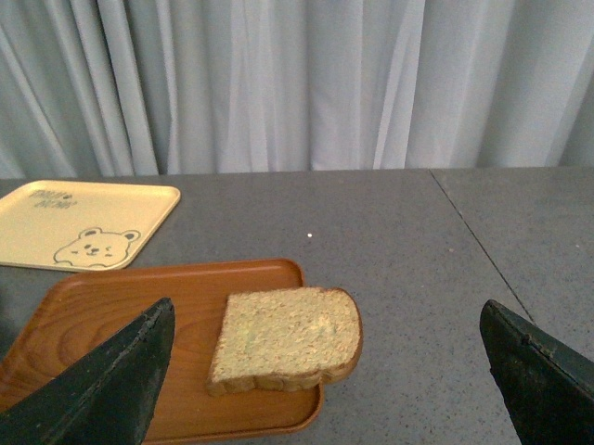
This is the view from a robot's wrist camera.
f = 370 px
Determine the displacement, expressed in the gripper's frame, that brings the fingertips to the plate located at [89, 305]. 0.251 m left; 0.224 m down; 0.247 m forward
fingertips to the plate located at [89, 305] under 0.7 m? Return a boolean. true
